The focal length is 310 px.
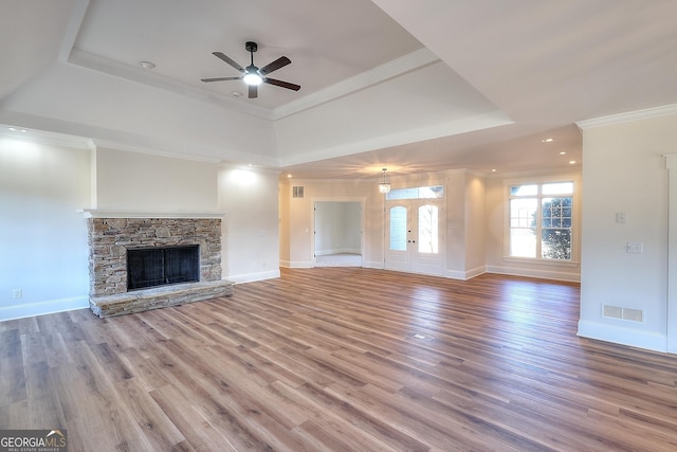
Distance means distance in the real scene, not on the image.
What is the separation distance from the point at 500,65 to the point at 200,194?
571 cm

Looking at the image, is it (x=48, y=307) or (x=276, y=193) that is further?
(x=276, y=193)

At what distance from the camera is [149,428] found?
2.20 metres

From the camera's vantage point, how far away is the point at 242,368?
3.09 meters

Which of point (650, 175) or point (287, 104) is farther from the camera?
point (287, 104)

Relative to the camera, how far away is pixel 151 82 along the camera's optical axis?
4418 millimetres

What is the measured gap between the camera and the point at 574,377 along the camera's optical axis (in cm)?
291

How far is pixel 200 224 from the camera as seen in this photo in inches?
248

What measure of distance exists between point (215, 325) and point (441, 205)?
6.18 meters

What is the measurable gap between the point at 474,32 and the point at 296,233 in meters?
7.94

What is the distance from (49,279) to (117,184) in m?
1.84

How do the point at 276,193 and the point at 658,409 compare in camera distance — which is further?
the point at 276,193

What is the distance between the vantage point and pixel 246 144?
6.33m

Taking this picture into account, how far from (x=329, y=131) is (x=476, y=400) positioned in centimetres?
468

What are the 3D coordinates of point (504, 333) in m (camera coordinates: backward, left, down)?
(-4.00, -2.14, 1.40)

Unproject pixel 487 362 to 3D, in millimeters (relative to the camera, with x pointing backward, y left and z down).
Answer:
(-3195, -1535, 1409)

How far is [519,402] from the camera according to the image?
98.4 inches

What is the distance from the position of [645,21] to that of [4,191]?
7458 millimetres

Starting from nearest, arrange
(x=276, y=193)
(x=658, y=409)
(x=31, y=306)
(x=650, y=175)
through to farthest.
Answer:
(x=658, y=409) → (x=650, y=175) → (x=31, y=306) → (x=276, y=193)

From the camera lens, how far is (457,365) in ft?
10.2

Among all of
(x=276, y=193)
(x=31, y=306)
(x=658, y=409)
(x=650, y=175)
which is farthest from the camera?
(x=276, y=193)

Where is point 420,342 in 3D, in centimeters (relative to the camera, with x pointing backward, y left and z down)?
(-371, -98, 140)

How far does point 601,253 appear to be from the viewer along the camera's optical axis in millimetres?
3857
